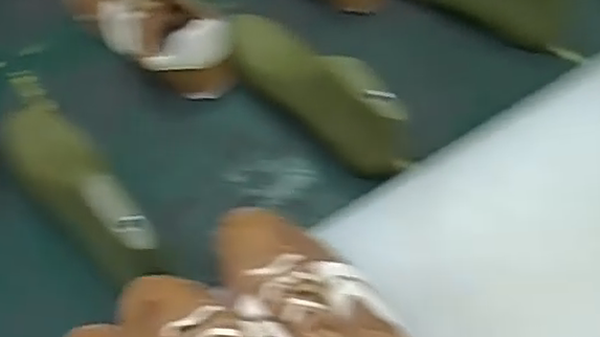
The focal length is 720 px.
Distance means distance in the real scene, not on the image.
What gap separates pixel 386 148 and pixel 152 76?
0.934 ft

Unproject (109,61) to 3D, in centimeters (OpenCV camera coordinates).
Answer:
(-22.5, -12.7, 82.0)

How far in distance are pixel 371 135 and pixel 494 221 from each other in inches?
5.19

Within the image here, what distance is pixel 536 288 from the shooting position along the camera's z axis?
64.9 cm

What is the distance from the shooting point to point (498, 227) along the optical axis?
26.67 inches

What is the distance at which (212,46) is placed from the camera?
77.6 cm

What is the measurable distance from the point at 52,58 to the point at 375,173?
40.2 centimetres

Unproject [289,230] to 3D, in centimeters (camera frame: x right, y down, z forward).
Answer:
(-1.1, 5.3, 62.0)

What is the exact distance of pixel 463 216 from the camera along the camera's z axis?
2.263ft

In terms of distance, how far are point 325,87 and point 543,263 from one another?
24.9 centimetres

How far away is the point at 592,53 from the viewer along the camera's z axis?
2.854 ft

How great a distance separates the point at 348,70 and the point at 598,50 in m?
0.32

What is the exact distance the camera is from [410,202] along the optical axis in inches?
27.77

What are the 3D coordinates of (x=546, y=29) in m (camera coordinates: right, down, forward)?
(0.265, -0.154, 0.861)

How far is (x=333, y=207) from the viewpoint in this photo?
70.6 centimetres

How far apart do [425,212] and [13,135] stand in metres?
0.43

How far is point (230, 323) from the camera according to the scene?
0.50 m

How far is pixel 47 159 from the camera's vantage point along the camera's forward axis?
730mm
